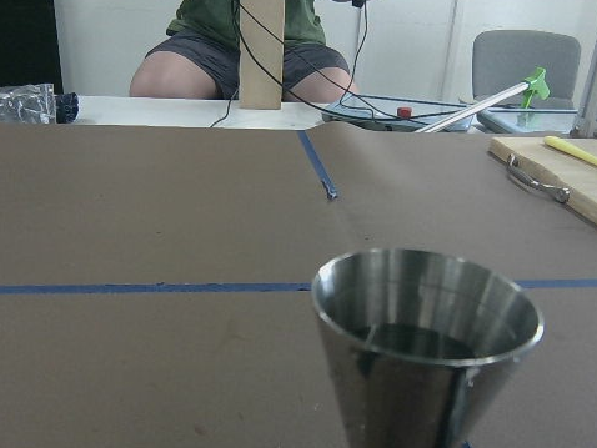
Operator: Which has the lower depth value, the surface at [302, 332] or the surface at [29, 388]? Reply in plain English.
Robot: Of the two, the surface at [302, 332] and the surface at [29, 388], the one nearest the camera is the surface at [29, 388].
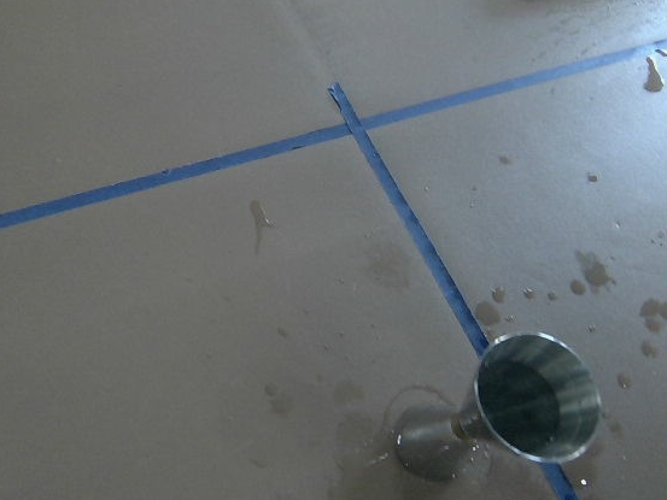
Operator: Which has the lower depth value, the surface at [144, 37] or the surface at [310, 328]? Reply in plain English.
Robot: Of the two, the surface at [144, 37] and the surface at [310, 328], the one nearest the camera is the surface at [310, 328].
